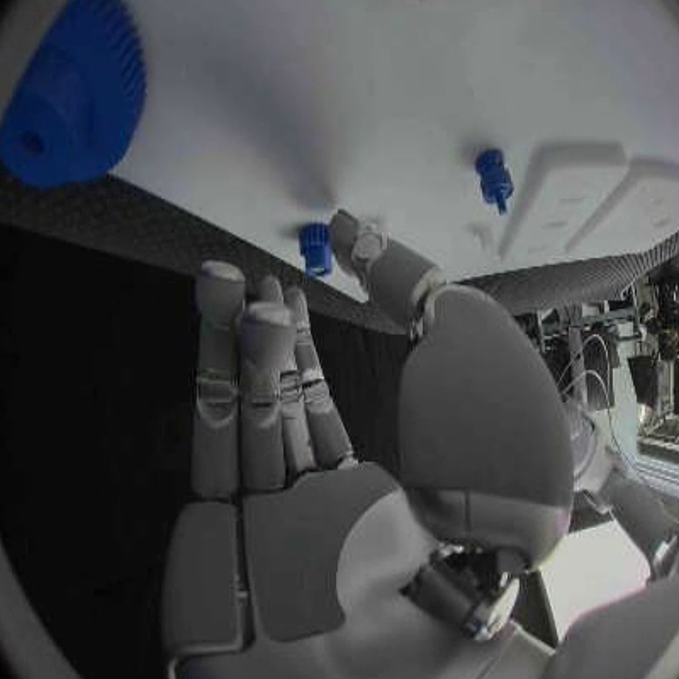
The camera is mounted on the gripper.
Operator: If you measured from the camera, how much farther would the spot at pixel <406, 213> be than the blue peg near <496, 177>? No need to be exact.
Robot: about 5 centimeters
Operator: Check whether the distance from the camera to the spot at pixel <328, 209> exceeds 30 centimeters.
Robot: no
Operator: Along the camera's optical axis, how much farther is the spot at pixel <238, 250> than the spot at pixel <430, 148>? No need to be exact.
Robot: about 7 centimeters
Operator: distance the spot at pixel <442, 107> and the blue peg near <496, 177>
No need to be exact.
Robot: about 3 centimeters
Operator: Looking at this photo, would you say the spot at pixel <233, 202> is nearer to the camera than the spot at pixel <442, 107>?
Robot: no
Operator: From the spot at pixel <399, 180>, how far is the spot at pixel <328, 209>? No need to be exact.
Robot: about 4 centimeters
